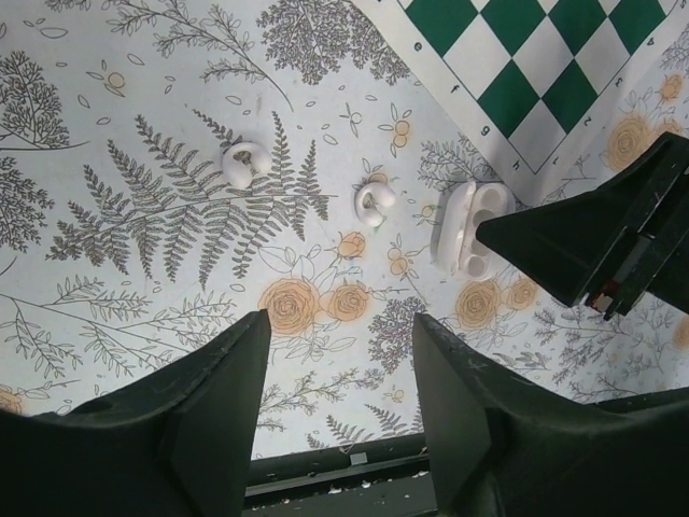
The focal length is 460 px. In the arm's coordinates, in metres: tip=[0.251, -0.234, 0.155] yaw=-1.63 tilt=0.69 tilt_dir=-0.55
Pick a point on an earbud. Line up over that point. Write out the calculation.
Earbud: at (237, 172)
Spot straight below the gripper: (255, 232)
Gap right in the image ≈ -0.011 m
Gap up in the image ≈ 0.036 m
Image right, in the arm's axes = (cos(yaw), sin(yaw)) = (cos(-1.63), sin(-1.63)) = (-0.059, -0.998)
Image up, in the arm's axes = (-sin(yaw), cos(yaw)) = (0.998, -0.059)
Move = gap right · image right + gap up · image up = -0.011 · (-0.059, -0.998) + 0.036 · (0.998, -0.059) = (0.037, 0.009) m
New position = tip + move = (0.251, -0.234) + (0.037, 0.009) = (0.288, -0.225) m
Distance to move = √(0.037² + 0.009²) = 0.038 m
Already lined up (within 0.02 m)? 0.038 ≥ 0.02, so no
